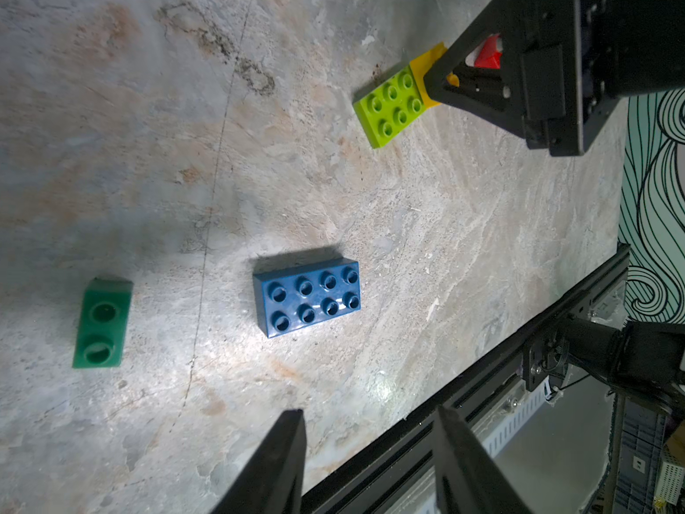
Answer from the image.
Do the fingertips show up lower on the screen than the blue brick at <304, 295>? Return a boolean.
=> True.
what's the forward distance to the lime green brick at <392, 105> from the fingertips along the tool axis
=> Roughly 16.1 centimetres ahead of the tips.
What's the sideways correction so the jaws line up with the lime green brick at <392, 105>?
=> 1.6 centimetres right.
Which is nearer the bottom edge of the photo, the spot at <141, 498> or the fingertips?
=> The spot at <141, 498> is closer to the bottom edge than the fingertips.
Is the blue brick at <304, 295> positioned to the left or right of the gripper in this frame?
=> Left!
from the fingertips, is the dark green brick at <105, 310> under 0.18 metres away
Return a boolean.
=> True
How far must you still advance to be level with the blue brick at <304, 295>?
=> 7.9 centimetres.
